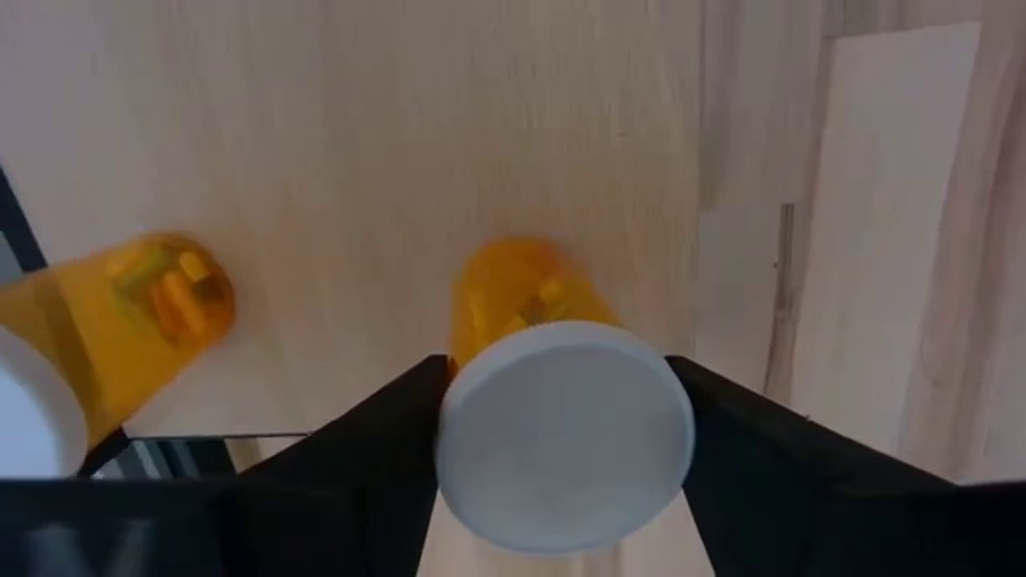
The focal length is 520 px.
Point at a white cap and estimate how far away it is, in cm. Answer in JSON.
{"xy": [568, 425], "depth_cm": 8.4}
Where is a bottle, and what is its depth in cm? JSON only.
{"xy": [113, 318], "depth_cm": 12.1}
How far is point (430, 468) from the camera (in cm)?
8.6
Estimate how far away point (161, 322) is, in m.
0.133
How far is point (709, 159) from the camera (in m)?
0.175
